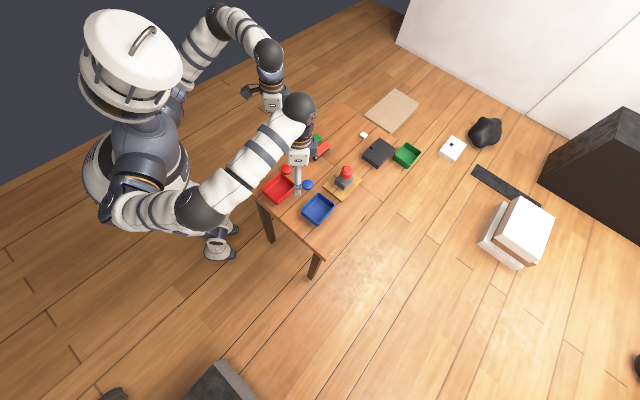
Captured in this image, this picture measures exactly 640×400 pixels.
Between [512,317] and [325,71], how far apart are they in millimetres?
2662

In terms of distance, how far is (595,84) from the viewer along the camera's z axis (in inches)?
79.67

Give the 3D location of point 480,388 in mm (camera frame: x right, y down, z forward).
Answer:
(922, 1083, 1341)

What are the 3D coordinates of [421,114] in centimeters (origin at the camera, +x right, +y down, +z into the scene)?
(102.5, -86.3, 235.5)

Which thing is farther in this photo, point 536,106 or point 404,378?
point 536,106

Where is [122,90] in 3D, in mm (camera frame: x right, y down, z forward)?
(-389, -216, 460)

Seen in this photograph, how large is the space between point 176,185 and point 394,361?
146.5 centimetres

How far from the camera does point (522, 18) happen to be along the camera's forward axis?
2.067 meters

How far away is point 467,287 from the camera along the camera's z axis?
5.249 feet

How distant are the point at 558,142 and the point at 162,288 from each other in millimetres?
3682

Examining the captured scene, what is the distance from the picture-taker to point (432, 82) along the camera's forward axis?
2.616 m

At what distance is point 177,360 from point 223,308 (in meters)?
0.321

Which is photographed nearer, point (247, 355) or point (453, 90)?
point (247, 355)

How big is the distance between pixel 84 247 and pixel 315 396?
165.9 cm

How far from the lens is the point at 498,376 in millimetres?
1377

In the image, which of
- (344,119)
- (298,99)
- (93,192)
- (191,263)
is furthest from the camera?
(191,263)

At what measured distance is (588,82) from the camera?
2.043 m

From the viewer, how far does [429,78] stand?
8.677 feet

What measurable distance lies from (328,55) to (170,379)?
308.0 centimetres

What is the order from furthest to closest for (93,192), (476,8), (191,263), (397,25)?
(397,25) → (476,8) → (191,263) → (93,192)

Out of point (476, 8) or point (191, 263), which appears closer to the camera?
point (191, 263)

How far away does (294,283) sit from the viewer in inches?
59.03

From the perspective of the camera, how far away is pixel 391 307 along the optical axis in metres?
1.492
